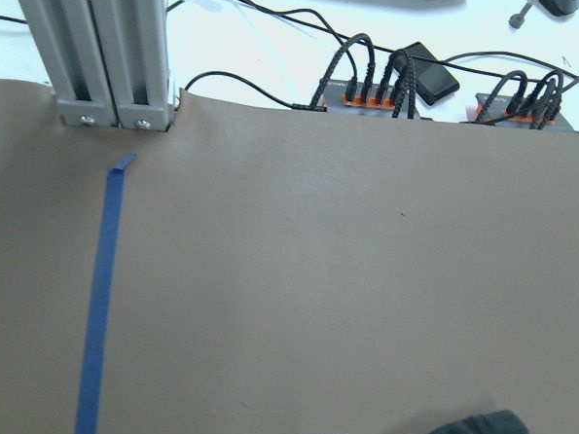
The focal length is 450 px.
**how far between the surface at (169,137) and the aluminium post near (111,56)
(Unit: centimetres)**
6.5

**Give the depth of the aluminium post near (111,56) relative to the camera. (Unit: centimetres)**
24.4

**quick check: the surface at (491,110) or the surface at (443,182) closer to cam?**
surface at (443,182)

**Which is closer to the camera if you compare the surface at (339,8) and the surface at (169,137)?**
surface at (169,137)

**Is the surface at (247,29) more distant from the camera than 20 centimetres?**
yes

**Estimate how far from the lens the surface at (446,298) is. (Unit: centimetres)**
28.6

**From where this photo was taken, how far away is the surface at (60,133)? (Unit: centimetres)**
28.1

